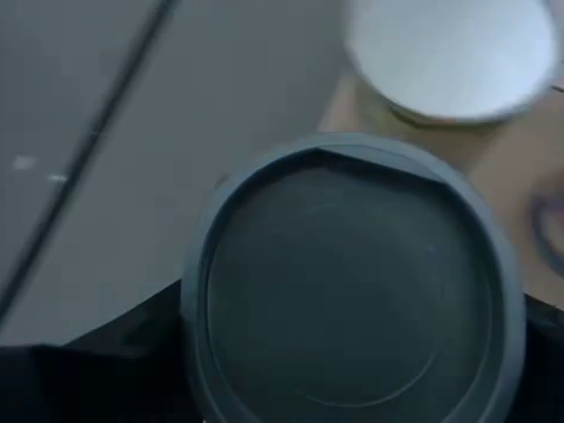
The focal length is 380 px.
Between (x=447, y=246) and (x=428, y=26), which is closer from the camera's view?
(x=447, y=246)

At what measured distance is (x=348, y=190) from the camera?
8.0 cm

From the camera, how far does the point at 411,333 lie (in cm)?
7.5

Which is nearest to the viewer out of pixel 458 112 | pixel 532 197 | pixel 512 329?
pixel 512 329

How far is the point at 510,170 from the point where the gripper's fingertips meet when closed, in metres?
0.133

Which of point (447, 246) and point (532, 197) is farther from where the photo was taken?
point (532, 197)

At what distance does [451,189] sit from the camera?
73 mm

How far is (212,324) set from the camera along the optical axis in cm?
8.1

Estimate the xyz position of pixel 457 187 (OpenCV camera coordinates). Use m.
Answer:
(0.035, -0.005, 0.073)

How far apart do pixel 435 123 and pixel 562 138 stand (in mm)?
125

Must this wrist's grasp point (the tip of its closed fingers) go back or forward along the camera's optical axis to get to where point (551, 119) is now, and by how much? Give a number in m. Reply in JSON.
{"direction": "forward", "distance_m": 0.079}

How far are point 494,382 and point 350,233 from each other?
0.039 m

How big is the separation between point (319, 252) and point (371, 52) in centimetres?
7.0

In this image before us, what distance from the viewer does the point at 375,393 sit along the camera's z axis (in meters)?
0.075

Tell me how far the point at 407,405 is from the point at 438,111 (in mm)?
78

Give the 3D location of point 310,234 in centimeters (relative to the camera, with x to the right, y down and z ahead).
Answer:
(0.6, 0.5, 8.1)

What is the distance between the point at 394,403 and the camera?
73mm

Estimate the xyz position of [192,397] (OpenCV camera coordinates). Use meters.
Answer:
(-0.017, 0.036, 0.074)

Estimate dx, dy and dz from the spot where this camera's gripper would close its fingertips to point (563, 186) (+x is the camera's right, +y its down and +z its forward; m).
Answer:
(0.105, -0.031, 0.048)

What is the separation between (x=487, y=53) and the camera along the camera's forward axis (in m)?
0.108

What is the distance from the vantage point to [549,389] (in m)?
0.062

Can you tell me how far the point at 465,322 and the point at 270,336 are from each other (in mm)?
40

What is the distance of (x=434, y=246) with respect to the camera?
76 mm

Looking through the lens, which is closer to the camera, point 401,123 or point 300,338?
point 300,338

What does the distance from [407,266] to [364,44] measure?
0.074 metres

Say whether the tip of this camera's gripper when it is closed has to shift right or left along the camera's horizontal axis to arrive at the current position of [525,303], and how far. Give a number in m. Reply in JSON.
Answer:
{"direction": "right", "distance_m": 0.031}

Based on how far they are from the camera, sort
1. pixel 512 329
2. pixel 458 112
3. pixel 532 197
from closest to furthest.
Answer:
pixel 512 329, pixel 458 112, pixel 532 197
